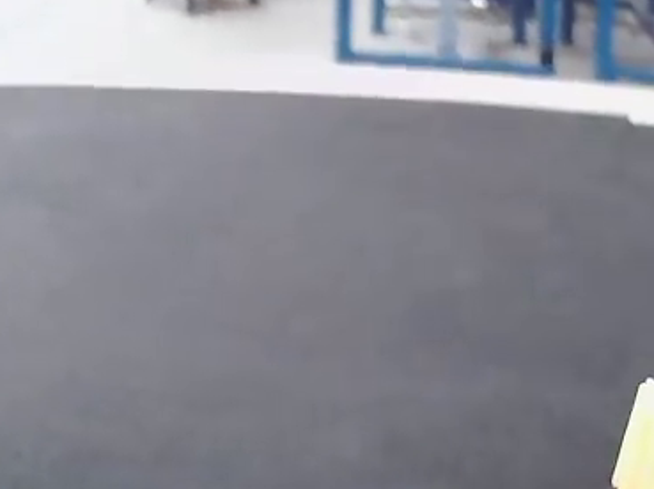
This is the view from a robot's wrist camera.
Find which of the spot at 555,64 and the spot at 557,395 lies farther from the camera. Of the spot at 555,64 and the spot at 557,395, the more distant from the viewpoint is the spot at 555,64.
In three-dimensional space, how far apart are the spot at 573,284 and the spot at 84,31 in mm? The real-world distance between the spot at 573,284 and the spot at 84,31 is approximately 3860 mm.
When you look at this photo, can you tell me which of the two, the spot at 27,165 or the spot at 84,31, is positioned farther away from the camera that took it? Looking at the spot at 27,165 and the spot at 84,31, the one further back is the spot at 84,31.
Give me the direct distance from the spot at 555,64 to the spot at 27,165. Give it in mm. Taking depth into account, the spot at 555,64 and the spot at 27,165 are 3201 mm apart.
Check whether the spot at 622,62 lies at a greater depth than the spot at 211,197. yep
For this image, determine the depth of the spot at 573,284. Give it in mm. From the viewpoint of this photo, the spot at 573,284 is 613 mm away.
